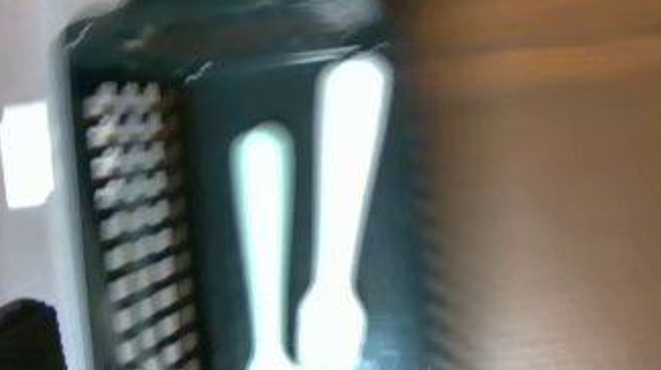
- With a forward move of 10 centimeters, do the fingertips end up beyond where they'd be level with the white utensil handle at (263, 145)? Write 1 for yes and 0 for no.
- 0
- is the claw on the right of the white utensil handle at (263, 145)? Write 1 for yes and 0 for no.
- 1
